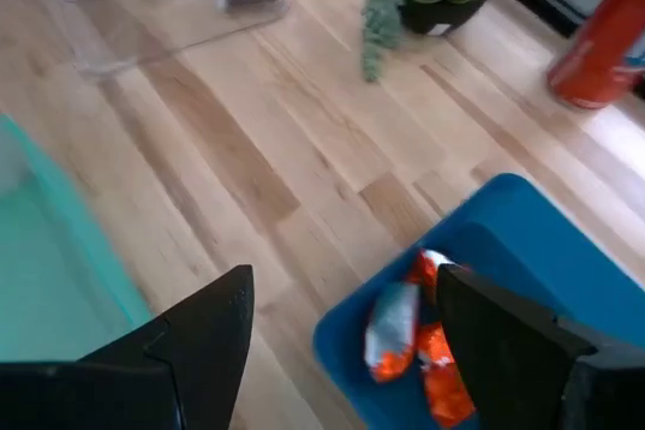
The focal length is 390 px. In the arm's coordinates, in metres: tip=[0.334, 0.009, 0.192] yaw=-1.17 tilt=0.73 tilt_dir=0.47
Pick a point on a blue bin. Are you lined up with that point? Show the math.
Blue bin: at (507, 236)
Going straight down, the gripper lands at: (345, 333)
Offset right in the image ≈ 0.134 m
Offset up in the image ≈ 0.075 m
Image right, in the arm's axes = (cos(yaw), sin(yaw)) = (cos(-1.17), sin(-1.17)) = (0.390, -0.921)
Image up, in the arm's axes = (-sin(yaw), cos(yaw)) = (0.921, 0.390)
Move = offset right × image right + offset up × image up = 0.134 × (0.390, -0.921) + 0.075 × (0.921, 0.390) = (0.121, -0.094) m
Goal = tip + move = (0.334, 0.009) + (0.121, -0.094) = (0.455, -0.085) m
Distance to move = √(0.121² + (-0.094)²) = 0.153 m
Lined up (within 0.02 m)? 0.153 ≥ 0.02, so no
